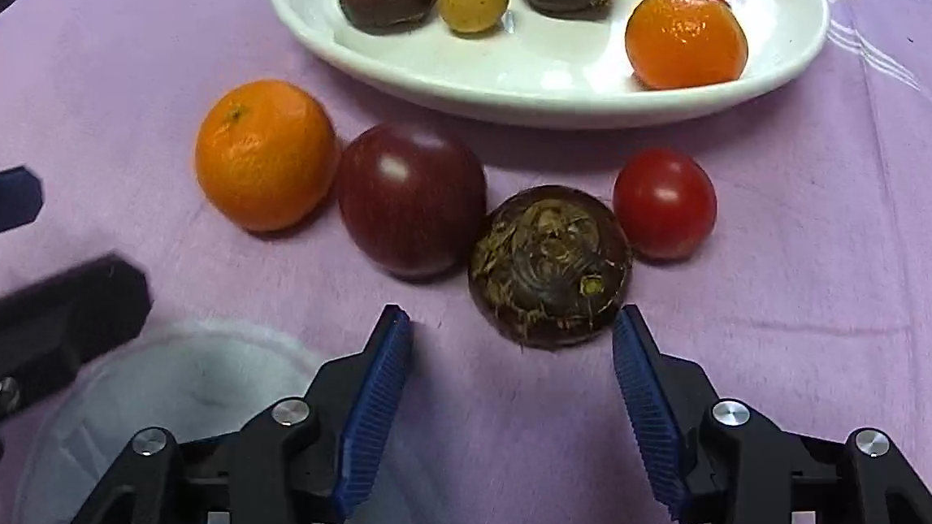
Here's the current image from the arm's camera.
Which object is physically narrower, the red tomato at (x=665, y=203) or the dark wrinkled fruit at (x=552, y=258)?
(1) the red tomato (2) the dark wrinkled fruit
(1)
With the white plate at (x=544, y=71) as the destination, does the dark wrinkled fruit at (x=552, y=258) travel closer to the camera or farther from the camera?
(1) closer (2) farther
(2)
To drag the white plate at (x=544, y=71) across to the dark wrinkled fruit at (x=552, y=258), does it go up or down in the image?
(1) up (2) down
(2)
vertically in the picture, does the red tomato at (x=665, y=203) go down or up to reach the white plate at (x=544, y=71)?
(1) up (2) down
(1)
